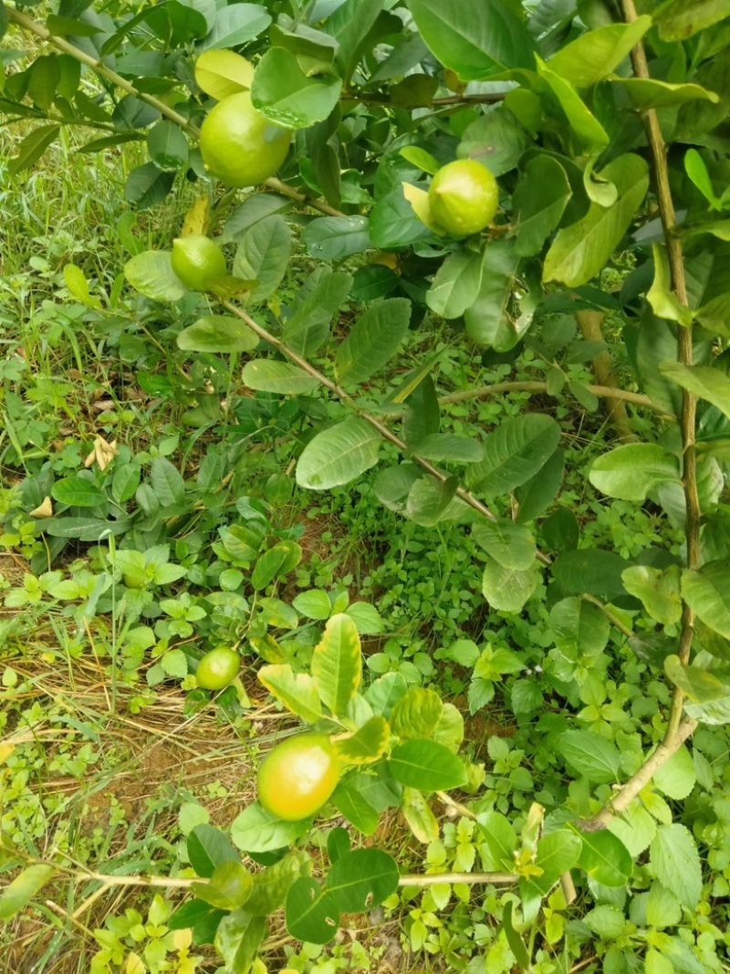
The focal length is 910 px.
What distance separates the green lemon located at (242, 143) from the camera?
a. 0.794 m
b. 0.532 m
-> b. 0.532 m
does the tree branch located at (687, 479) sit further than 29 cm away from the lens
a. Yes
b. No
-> a. Yes
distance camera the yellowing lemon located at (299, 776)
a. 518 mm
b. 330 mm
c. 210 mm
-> a. 518 mm
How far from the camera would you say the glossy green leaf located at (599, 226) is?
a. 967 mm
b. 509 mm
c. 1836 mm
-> b. 509 mm
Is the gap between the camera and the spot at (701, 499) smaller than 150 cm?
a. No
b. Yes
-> b. Yes
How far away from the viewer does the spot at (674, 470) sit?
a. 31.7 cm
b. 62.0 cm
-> b. 62.0 cm
